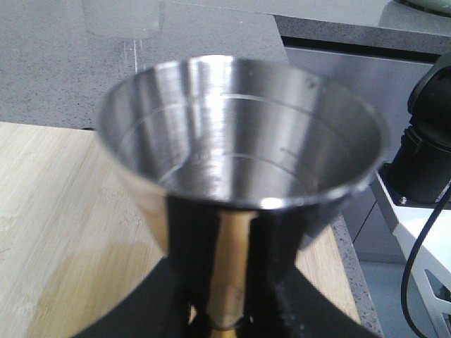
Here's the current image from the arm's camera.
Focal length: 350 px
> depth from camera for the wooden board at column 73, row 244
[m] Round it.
Somewhere near 0.20m.
